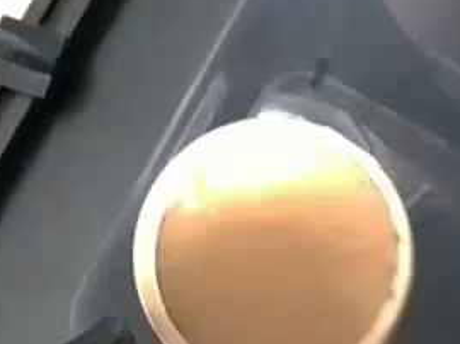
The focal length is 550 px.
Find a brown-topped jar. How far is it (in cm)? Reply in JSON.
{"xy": [275, 256], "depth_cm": 11.7}
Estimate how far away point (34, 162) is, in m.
0.233
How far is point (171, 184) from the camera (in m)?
0.116
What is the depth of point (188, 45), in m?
0.236
